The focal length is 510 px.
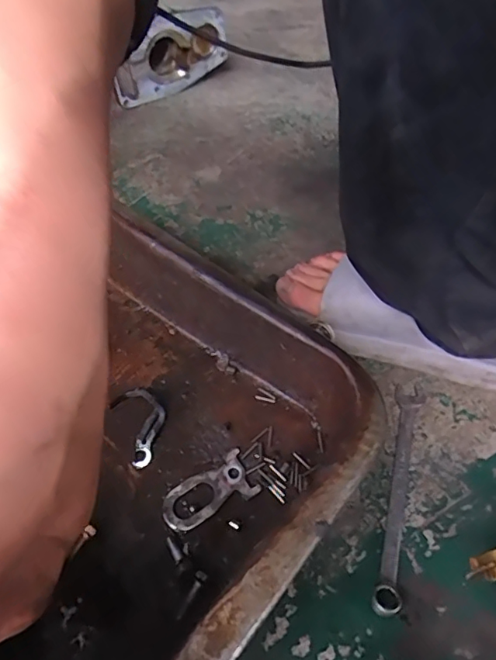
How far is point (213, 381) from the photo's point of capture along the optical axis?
1.510 ft

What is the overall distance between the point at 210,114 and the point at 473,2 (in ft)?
2.04

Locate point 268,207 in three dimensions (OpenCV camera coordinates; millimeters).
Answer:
(26, -157, 655)

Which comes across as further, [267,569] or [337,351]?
[337,351]

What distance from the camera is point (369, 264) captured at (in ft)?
1.18

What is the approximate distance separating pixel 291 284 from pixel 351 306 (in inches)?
2.87

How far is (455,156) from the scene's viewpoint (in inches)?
11.01

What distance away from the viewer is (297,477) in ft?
1.31

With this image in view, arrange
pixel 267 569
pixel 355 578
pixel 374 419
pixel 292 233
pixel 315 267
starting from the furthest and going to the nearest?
pixel 292 233 → pixel 315 267 → pixel 355 578 → pixel 374 419 → pixel 267 569

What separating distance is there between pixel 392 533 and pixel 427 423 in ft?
0.36

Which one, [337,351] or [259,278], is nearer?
[337,351]

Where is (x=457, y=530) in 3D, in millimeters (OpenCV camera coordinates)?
(164, 158, 399)

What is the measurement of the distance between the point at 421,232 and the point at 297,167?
0.39m

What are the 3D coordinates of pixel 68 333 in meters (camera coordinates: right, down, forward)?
(-0.044, 0.001, 0.124)

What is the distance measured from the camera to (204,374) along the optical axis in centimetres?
46.6

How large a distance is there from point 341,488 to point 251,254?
357 mm

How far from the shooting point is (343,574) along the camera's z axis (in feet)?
1.24

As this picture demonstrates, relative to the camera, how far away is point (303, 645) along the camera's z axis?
347 mm

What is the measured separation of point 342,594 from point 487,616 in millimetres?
102

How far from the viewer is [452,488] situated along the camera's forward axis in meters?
0.42

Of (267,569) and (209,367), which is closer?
(267,569)

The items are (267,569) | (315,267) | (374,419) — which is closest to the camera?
(267,569)

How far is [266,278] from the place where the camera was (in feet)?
1.88
